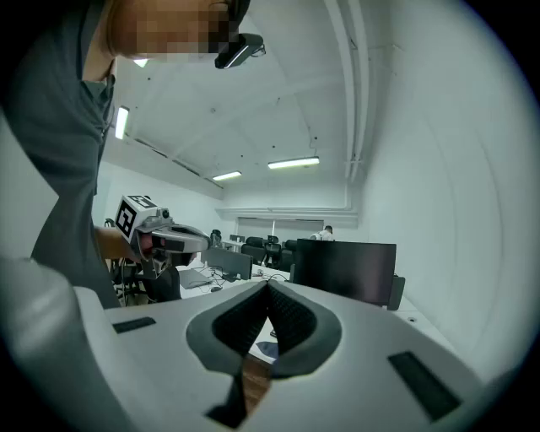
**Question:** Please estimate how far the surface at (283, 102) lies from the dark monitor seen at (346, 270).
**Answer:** 2.62 m.

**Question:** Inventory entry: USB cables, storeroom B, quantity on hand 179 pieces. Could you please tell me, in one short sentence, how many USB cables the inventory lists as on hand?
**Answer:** The inventory lists 179 pieces on hand.

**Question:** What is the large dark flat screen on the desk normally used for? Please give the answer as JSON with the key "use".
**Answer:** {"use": "displaying images and information from a computer"}

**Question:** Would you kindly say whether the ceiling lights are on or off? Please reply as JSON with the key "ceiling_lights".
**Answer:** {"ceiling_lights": "on"}

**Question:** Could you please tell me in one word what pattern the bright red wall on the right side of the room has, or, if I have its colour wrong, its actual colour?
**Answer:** White

